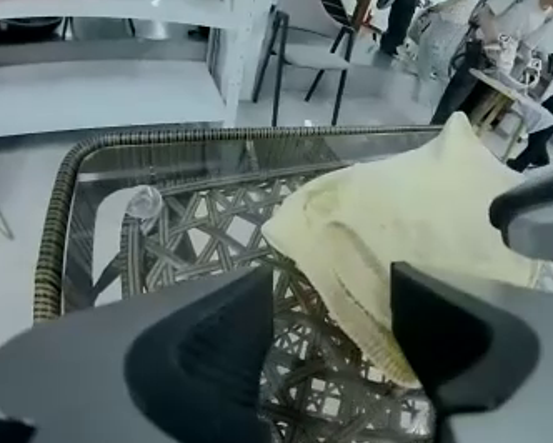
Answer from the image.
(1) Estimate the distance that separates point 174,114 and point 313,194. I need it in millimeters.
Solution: 1043 mm
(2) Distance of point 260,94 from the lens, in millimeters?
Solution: 1565 mm
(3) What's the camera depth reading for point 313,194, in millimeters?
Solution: 199 mm
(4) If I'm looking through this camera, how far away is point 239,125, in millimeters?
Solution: 1336 mm
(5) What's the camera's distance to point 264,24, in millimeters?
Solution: 1128 mm
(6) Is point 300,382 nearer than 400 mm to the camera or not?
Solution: Yes
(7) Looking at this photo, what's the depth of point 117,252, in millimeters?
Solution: 175 mm
